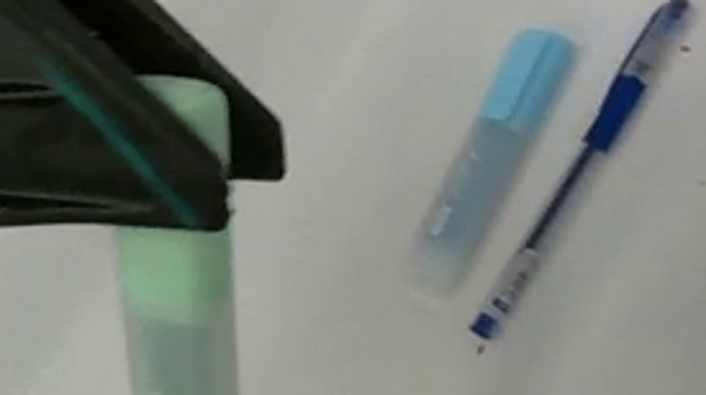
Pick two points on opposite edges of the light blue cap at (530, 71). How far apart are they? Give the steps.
Physical span ≈ 4.2 cm
Opposite edges: (506, 124), (550, 31)
Span in the image = √((550 − 506)² + (124 − 31)²) = 103 px
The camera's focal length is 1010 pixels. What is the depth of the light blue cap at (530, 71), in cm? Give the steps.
Distance from the camera = focal length × physical span / span in the image = 1010 × 4.2 / 103 = 41.2 cm
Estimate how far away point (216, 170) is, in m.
0.169
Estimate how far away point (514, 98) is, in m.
0.397
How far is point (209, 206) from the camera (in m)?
0.169
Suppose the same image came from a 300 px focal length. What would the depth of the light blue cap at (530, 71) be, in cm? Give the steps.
Distance from the camera = focal length × physical span / span in the image = 300 × 4.2 / 103 = 12.2 cm
